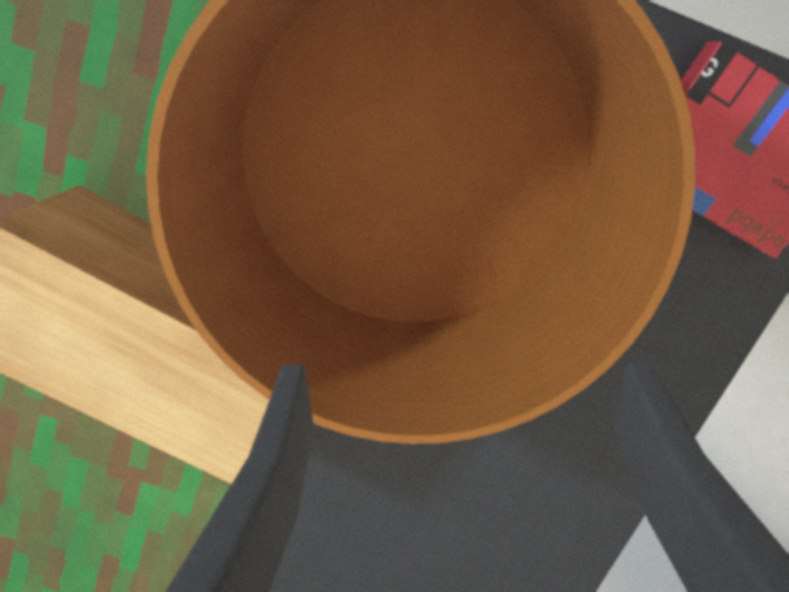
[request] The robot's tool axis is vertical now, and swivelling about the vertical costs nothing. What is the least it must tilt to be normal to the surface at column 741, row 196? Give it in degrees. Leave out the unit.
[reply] 0
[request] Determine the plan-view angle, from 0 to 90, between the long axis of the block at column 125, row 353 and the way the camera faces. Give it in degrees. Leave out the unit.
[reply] 61
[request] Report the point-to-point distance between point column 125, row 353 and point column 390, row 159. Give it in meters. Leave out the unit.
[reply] 0.160
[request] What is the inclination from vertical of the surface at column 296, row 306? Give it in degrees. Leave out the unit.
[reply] 3
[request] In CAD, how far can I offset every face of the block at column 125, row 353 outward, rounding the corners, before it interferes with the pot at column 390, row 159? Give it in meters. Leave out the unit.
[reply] 0.006
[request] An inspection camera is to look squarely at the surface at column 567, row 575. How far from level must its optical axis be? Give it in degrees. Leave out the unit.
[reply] 90
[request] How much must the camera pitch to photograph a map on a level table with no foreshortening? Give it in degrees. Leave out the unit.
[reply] 22
